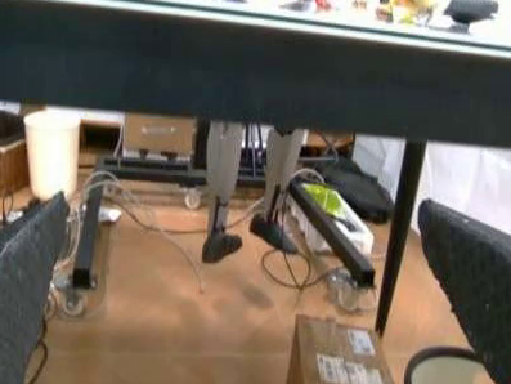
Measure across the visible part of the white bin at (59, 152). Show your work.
True span ≈ 20.7 cm
Edge pixels: (28, 156), (77, 151)
Span in the image = √((77 - 28)² + (156 - 151)²) = 49 px
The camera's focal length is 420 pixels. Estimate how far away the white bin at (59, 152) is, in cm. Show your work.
Distance = focal length · true span / span in the image = 420 · 20.7 / 49 = 177.4 cm
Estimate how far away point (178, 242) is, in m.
1.74
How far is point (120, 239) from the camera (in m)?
1.71
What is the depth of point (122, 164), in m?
2.04
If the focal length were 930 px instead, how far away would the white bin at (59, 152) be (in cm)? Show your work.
Distance = focal length · true span / span in the image = 930 · 20.7 / 49 = 392.9 cm
